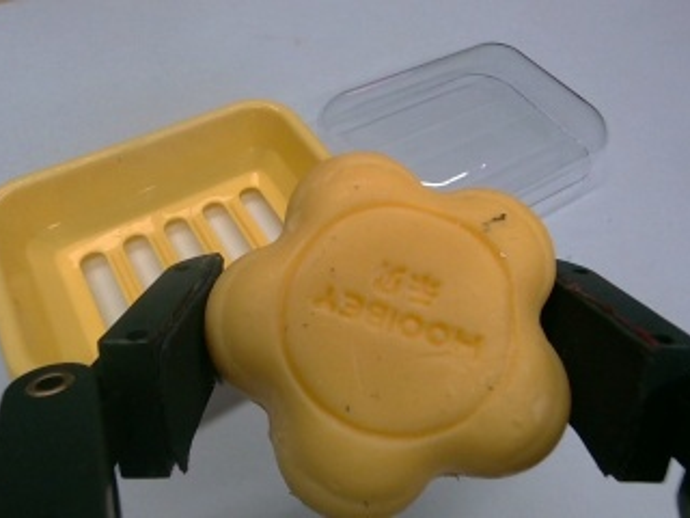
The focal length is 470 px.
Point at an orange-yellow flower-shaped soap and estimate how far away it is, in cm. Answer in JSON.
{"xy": [376, 337], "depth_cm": 6.3}
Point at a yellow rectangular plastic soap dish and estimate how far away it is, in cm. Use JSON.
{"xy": [177, 195], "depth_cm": 20.2}
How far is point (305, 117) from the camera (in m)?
0.25
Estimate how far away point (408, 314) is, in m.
0.06
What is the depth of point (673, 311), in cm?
19.8
